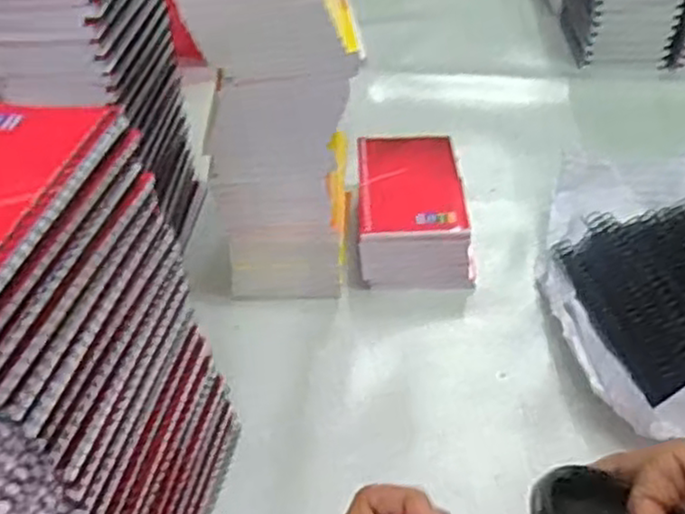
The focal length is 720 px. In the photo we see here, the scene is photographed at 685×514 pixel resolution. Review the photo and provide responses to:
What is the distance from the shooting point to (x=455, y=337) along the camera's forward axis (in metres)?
0.51

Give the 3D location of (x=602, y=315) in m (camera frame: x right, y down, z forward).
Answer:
(0.172, 0.039, 0.478)

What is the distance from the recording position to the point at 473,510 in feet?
1.36

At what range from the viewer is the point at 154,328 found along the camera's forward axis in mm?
355

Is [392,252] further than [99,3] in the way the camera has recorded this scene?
Yes

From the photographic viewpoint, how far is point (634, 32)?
0.74m

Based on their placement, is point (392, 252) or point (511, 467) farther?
point (392, 252)

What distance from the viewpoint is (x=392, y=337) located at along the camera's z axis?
0.52 metres

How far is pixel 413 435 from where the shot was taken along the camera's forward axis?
0.46m

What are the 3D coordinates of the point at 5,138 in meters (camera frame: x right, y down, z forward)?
(-0.144, -0.050, 0.309)

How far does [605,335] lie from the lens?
464mm

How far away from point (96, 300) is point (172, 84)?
21.8 centimetres

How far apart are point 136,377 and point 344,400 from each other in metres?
0.17

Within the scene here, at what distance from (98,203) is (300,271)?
250 mm

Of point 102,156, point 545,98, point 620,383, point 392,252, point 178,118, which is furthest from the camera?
point 545,98

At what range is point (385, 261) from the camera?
537 mm

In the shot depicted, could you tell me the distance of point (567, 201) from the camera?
0.58 meters

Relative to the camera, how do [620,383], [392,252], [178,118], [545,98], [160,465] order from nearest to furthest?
[160,465] < [620,383] < [178,118] < [392,252] < [545,98]

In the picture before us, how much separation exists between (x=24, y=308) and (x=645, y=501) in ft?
0.81

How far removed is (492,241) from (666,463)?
0.31m

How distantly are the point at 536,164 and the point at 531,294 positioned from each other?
17.1 cm

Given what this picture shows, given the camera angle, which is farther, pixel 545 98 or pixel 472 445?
pixel 545 98

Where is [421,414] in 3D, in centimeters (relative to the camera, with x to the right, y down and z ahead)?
(5.1, 10.2, 46.8)
